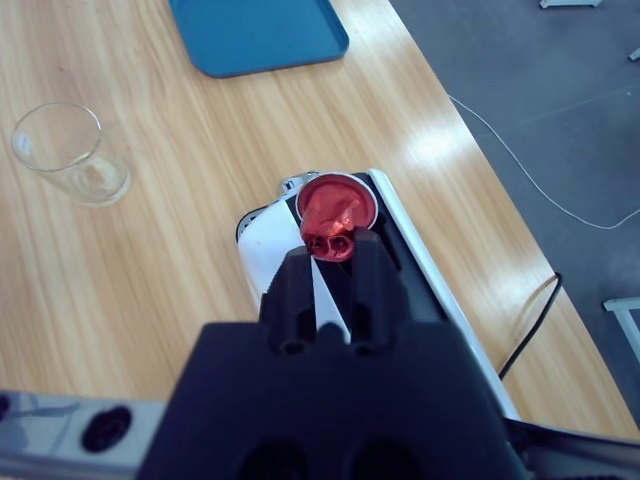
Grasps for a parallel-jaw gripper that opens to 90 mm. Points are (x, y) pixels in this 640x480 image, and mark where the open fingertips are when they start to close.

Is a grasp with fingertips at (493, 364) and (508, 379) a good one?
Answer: No

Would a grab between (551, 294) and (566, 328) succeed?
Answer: No

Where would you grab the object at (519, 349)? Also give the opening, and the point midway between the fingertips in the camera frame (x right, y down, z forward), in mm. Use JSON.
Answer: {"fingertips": [[523, 304], [541, 337]], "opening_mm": 50, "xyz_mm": [280, 92, 406]}

